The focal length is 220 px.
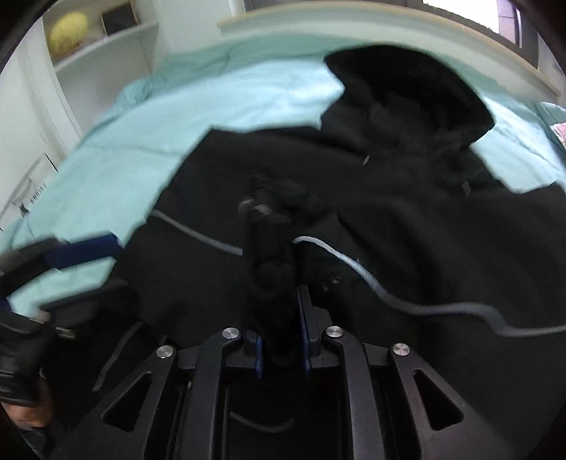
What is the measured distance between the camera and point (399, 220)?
0.466ft

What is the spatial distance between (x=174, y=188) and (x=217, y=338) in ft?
0.631

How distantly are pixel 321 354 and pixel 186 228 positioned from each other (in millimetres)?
162

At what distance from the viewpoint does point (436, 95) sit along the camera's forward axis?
0.764ft

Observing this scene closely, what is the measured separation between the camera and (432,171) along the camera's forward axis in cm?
18.9

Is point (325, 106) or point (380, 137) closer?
point (380, 137)

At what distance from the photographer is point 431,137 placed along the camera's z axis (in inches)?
8.67

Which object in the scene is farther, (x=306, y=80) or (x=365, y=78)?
(x=306, y=80)

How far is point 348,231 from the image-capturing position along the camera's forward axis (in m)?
0.150

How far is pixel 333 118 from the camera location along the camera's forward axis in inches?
9.78

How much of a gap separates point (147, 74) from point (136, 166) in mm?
910

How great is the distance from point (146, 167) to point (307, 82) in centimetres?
36.8

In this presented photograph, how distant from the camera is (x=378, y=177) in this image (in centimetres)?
18.4

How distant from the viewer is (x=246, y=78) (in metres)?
0.452

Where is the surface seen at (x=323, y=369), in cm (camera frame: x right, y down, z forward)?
(1.4, 4.6, 6.2)

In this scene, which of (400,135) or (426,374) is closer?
(426,374)

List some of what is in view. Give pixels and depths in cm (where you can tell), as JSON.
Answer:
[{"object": "yellow ball", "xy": [69, 32]}, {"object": "shelf", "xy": [105, 42]}, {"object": "hoodie", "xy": [406, 219], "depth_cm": 14.0}]

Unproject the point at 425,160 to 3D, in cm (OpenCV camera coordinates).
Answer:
(16.4, -8.3, 19.8)
